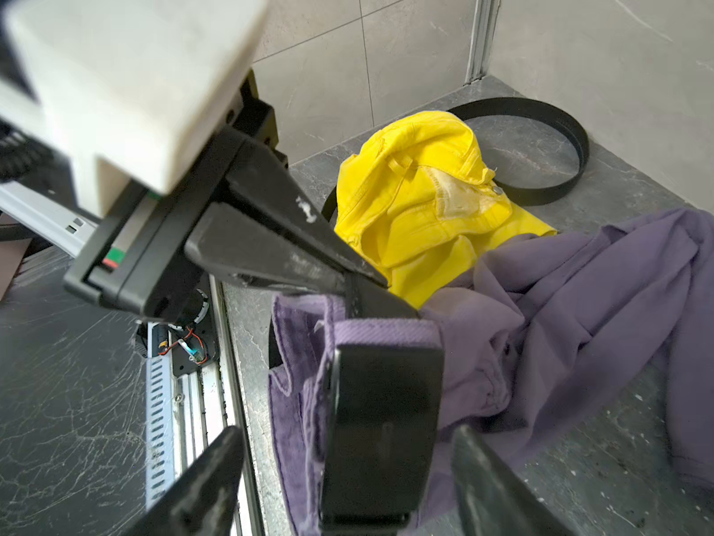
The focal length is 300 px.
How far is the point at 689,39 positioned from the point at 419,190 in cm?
38.0

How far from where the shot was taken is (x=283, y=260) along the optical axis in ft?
0.387

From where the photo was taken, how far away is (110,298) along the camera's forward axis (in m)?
0.101

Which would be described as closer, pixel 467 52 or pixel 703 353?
pixel 703 353

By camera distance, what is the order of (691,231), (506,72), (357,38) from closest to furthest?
1. (691,231)
2. (357,38)
3. (506,72)

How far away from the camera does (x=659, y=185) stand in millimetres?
472

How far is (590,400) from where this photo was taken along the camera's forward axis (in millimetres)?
319

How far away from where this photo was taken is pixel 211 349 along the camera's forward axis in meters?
0.458

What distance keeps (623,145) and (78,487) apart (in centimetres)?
95.3

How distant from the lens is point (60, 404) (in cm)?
46.2

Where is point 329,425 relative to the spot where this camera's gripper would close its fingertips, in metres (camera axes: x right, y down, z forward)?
(-0.008, -0.003, 0.003)

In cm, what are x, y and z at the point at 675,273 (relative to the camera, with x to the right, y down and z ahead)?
(37.2, 0.6, 35.6)

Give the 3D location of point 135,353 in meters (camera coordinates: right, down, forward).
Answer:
(-0.363, 0.130, 0.485)

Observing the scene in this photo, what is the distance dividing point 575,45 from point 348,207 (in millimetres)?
480

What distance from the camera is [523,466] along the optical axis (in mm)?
323

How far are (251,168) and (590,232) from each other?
515 mm

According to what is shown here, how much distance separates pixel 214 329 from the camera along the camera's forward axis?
48.1 cm

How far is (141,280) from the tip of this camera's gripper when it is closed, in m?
0.087

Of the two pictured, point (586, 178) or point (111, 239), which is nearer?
point (111, 239)

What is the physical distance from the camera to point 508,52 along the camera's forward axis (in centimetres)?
65.1

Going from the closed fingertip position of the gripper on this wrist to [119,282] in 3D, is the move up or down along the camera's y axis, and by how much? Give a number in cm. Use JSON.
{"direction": "up", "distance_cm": 4.6}

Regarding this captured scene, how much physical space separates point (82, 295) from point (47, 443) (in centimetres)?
54.1

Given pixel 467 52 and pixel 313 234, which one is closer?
pixel 313 234

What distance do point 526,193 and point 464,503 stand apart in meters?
0.493

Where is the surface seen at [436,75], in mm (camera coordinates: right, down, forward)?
(191, -435, 730)

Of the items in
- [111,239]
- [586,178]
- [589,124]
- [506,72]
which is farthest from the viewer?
[506,72]

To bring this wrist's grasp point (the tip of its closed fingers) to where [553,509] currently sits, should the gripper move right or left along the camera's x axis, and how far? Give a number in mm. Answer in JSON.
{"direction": "right", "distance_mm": 198}
